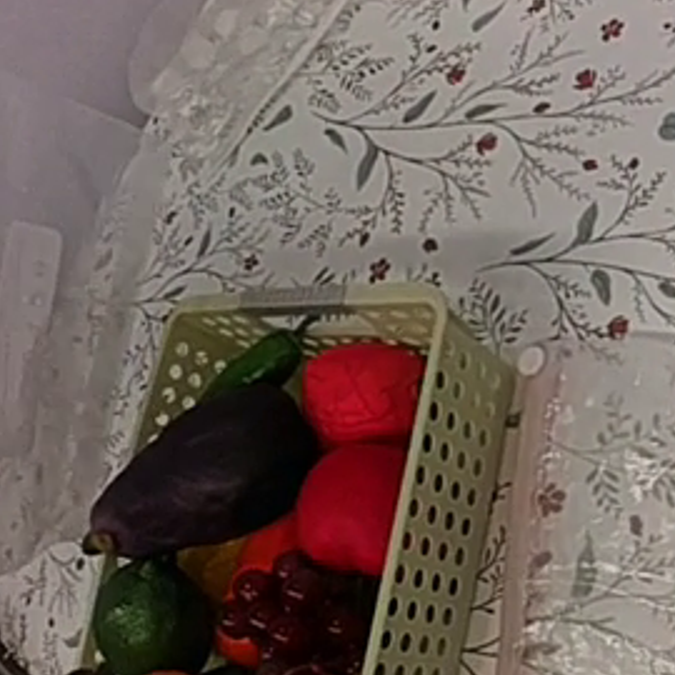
Question: Measure the width of the dark eggplant at (223, 471) from the image. Round it.
Answer: 7 centimeters

Question: Camera-to-red fruit at (346, 511) range? Round it.
Answer: 37 centimeters

Question: Distance of the dark eggplant at (223, 471) from the lens? Round it.
Answer: 40 centimeters

